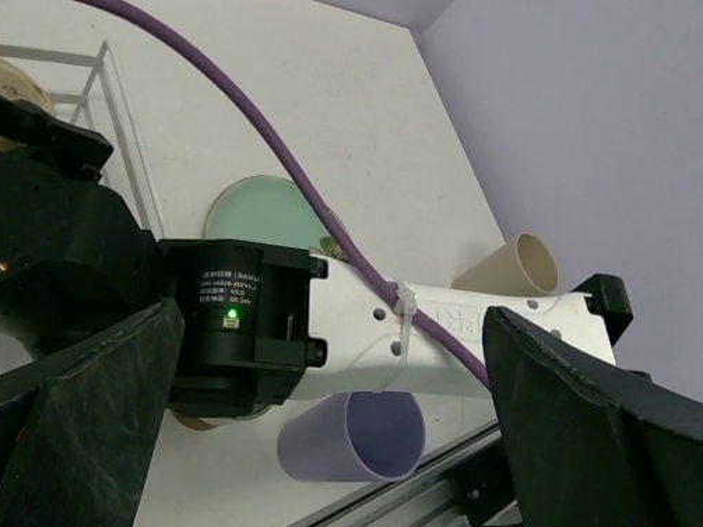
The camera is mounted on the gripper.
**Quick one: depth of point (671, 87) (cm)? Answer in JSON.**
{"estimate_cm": 77.0}

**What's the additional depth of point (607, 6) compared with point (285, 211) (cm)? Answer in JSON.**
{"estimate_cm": 17.9}

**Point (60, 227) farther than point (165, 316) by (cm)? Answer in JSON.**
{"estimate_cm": 5.6}

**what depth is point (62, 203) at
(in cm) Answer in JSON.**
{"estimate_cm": 20.2}

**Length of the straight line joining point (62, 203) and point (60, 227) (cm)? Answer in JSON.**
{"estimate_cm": 1.0}

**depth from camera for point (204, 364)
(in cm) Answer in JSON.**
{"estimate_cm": 24.2}

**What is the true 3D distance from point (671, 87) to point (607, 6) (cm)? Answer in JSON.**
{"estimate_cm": 16.5}

